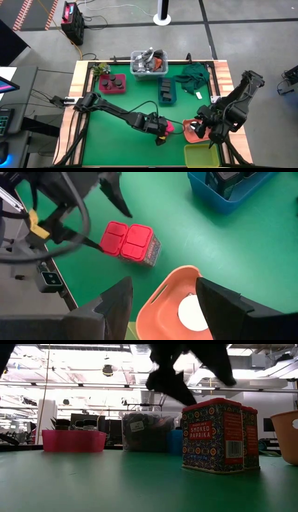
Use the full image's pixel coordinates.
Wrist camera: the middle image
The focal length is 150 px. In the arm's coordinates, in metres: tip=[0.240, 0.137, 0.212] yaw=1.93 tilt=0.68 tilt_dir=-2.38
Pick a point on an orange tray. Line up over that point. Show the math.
Orange tray: at (162, 298)
Spot straight below the gripper: (187, 291)
Gap right in the image ≈ -0.046 m
Gap up in the image ≈ -0.015 m
Image right, in the arm's axes = (cos(yaw), sin(yaw)) = (cos(1.93), sin(1.93)) = (-0.352, 0.936)
Image up, in the arm's axes = (-sin(yaw), cos(yaw)) = (-0.936, -0.352)
Move = gap right × image right + gap up × image up = -0.046 × (-0.352, 0.936) + (-0.015) × (-0.936, -0.352) = (0.030, -0.038) m
New position = tip + move = (0.240, 0.137) + (0.030, -0.038) = (0.270, 0.099) m
Distance to move = √(0.030² + (-0.038)²) = 0.048 m
Lined up before moving (within 0.02 m)? 0.048 ≥ 0.02, so no
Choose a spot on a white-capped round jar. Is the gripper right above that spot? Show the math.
White-capped round jar: at (193, 315)
Spot straight below the gripper: (187, 291)
Gap right in the image ≈ 0.014 m
Gap up in the image ≈ -0.034 m
Image right, in the arm's axes = (cos(yaw), sin(yaw)) = (cos(1.93), sin(1.93)) = (-0.352, 0.936)
Image up, in the arm's axes = (-sin(yaw), cos(yaw)) = (-0.936, -0.352)
Move = gap right × image right + gap up × image up = 0.014 × (-0.352, 0.936) + (-0.034) × (-0.936, -0.352) = (0.027, 0.025) m
New position = tip + move = (0.240, 0.137) + (0.027, 0.025) = (0.267, 0.162) m
Distance to move = √(0.027² + 0.025²) = 0.037 m
Lined up (within 0.02 m)? 0.037 ≥ 0.02, so no
